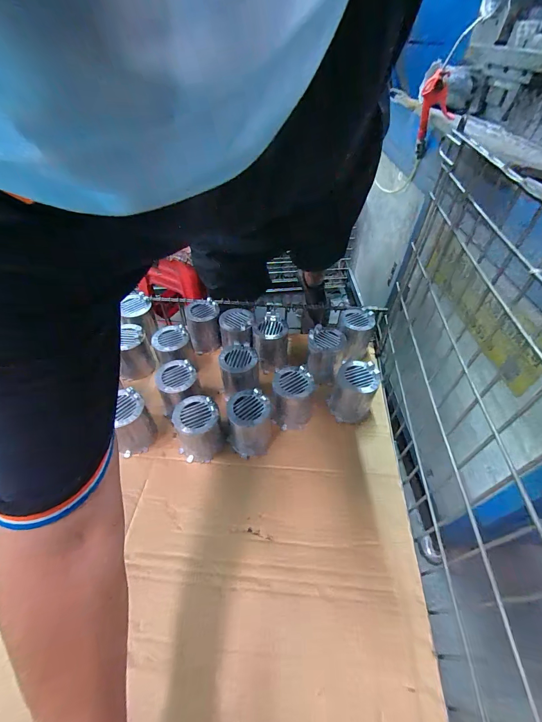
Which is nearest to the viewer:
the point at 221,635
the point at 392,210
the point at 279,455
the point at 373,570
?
the point at 221,635

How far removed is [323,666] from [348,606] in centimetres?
8.0

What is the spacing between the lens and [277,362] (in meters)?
0.775

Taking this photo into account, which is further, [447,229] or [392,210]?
[392,210]

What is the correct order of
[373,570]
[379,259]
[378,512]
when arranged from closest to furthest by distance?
[373,570]
[378,512]
[379,259]

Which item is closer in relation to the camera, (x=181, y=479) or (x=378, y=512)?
(x=378, y=512)

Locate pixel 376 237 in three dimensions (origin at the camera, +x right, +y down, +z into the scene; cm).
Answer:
(41.5, -48.6, 121.4)

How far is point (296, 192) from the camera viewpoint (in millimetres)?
617

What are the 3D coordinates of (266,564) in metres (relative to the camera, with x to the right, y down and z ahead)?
(-0.007, 0.334, 0.505)

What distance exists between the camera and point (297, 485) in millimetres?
597

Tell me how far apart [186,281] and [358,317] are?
536 millimetres

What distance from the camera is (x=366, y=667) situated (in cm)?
42.9

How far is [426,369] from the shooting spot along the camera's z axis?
0.550m

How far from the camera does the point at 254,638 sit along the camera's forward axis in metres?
0.442

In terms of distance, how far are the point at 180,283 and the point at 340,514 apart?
0.790 metres

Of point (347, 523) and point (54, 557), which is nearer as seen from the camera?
point (54, 557)

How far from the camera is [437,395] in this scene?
1.724 feet

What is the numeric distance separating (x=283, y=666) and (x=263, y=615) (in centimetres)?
6.1

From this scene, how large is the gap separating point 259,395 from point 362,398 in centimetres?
21.4

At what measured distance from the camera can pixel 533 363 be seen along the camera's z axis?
507mm

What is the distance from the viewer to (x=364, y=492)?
0.587 metres

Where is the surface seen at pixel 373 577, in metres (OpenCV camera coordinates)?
(0.165, 0.350, 0.496)

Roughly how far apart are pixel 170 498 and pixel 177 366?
26.1 centimetres
